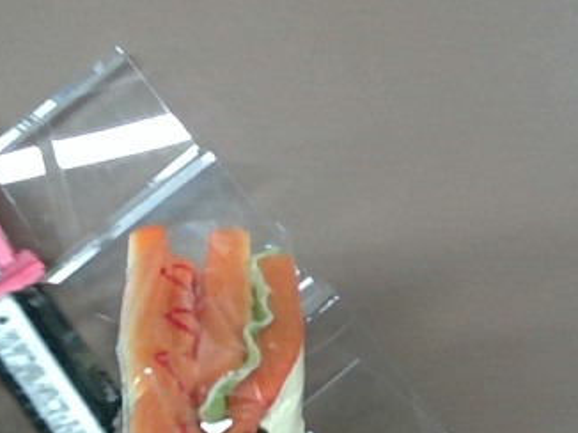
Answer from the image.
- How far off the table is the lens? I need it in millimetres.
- The camera is at 418 mm.
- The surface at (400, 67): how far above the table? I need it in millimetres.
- It's 0 mm up.
